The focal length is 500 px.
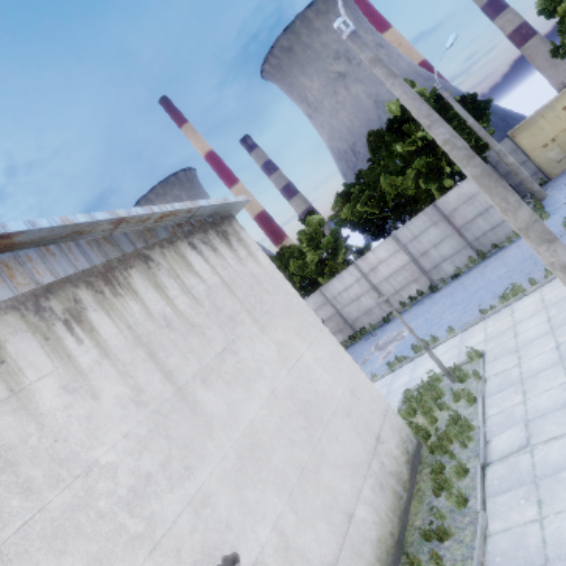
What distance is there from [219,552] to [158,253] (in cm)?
575

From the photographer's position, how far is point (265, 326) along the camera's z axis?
1193 centimetres

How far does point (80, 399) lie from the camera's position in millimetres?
7020

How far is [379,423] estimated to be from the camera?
43.3ft

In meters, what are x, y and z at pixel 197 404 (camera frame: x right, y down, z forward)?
(-1.56, 2.12, 8.77)

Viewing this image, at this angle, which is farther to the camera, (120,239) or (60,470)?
(120,239)

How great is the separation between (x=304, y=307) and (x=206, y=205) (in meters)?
4.01

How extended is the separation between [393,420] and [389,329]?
14.8 metres

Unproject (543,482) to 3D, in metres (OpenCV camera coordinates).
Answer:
(4.47, 3.49, 9.97)

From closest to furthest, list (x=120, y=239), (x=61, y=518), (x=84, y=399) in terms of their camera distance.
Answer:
1. (x=61, y=518)
2. (x=84, y=399)
3. (x=120, y=239)

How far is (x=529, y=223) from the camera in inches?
392

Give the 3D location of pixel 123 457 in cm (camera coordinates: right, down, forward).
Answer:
(-232, 251, 706)

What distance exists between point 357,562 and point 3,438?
6731 mm

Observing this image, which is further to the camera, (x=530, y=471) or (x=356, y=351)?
(x=356, y=351)

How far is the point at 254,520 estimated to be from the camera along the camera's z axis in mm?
8292

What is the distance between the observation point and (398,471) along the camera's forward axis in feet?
40.9

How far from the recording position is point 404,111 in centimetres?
3583

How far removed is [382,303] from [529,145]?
45.8ft

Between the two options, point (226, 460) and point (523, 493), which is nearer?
point (226, 460)

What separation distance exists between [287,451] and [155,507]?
342cm

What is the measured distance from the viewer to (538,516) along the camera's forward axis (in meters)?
9.30

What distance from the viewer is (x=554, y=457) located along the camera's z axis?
1038cm

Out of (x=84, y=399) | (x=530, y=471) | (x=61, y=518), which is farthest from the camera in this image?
(x=530, y=471)
